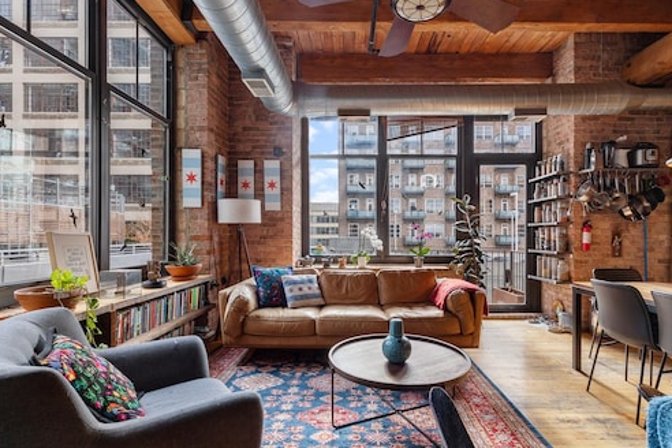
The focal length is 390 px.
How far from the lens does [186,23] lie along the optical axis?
393 cm

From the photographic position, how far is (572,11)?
12.0 feet

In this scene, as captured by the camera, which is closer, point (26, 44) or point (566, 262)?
point (26, 44)

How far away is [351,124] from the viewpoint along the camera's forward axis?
547 centimetres

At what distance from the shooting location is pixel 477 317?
3.35 meters

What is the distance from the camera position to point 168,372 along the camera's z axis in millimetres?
1950

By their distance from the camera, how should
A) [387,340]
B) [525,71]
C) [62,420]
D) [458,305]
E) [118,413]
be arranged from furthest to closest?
1. [525,71]
2. [458,305]
3. [387,340]
4. [118,413]
5. [62,420]

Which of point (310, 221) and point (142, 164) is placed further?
point (310, 221)

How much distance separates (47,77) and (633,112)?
5.47m

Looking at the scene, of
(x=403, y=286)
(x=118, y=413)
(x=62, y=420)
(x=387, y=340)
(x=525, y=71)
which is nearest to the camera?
(x=62, y=420)

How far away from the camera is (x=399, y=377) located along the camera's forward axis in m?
2.03

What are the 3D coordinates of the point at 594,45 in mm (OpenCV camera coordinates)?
(2964, -2033, 4342)

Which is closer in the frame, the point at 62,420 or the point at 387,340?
the point at 62,420

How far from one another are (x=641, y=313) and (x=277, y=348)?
293cm

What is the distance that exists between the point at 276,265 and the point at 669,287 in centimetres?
386

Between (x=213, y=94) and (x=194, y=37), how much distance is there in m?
0.56

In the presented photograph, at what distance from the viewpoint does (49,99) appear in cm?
271

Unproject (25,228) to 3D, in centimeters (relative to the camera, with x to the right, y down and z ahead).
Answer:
(-183, 4, 251)

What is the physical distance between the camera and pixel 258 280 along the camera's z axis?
12.8 ft

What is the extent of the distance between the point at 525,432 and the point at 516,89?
3.38 m

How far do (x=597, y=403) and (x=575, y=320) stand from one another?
29.3 inches

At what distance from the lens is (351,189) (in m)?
5.45

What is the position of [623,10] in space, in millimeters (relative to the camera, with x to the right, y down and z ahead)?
(2776, -2057, 3655)
